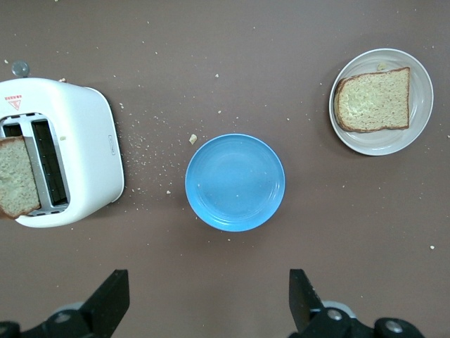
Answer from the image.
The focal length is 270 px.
(1) Could a parallel gripper set to 100 mm close around the blue plate at pixel (236, 182)?
1) No 2) Yes
Solution: 1)
(2) The beige plate at pixel (422, 106): how wide?
1) 1759 mm 2) 200 mm 3) 412 mm 4) 851 mm
Solution: 2)
(3) Length of the straight line joining the toaster at pixel (78, 154) and the beige plate at pixel (422, 106)?
1) 614 mm 2) 1057 mm
Solution: 1)
(4) Guess how far the toaster at pixel (78, 154) is from the lens.
1) 104 mm 2) 204 mm 3) 788 mm 4) 401 mm
Solution: 4)
